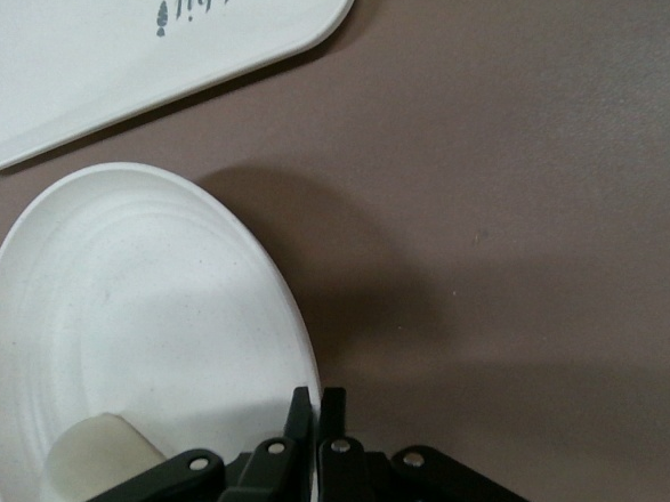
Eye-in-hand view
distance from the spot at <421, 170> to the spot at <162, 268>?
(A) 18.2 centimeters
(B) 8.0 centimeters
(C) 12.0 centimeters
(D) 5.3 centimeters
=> C
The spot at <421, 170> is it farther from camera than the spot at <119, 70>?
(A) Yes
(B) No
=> B
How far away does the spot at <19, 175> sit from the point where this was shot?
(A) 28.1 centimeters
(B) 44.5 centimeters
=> A
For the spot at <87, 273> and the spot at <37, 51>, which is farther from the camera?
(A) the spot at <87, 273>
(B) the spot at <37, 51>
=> B
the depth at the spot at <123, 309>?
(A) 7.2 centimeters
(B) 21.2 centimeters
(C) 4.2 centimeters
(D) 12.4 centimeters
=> B
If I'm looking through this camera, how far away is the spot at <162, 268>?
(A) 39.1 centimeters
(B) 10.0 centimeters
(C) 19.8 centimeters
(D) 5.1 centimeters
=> C
